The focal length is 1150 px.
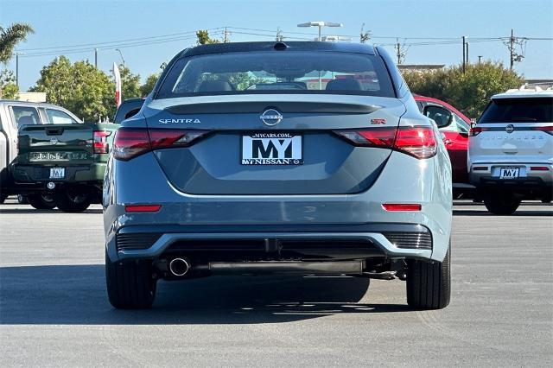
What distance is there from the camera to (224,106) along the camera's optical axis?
21.4ft

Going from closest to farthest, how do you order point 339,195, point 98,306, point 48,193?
1. point 339,195
2. point 98,306
3. point 48,193

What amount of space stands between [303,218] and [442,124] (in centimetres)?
252

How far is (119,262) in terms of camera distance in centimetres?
674

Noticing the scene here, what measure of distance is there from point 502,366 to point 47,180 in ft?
45.7

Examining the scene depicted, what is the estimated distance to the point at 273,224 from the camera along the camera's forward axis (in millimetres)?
6402

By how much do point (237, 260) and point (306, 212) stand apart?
1.91 ft

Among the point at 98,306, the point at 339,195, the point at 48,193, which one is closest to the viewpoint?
the point at 339,195

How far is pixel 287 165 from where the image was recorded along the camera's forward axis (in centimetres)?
643

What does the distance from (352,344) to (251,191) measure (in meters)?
1.02

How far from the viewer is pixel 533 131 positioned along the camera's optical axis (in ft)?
56.6

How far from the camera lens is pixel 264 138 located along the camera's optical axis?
21.2ft

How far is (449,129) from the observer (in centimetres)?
1881

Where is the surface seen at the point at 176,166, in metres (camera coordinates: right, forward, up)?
(-0.57, 6.52, 0.10)

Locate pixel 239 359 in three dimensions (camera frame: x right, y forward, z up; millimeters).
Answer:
(-182, 5688, -869)

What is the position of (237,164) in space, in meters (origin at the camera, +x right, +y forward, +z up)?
(-0.22, 6.46, 0.11)

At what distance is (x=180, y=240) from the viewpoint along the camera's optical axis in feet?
21.2

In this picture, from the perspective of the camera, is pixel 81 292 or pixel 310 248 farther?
pixel 81 292

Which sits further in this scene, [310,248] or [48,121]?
[48,121]

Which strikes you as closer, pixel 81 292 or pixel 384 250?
pixel 384 250

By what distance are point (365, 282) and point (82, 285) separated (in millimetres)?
2159

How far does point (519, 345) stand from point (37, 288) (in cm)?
388

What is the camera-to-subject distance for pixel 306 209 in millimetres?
6383
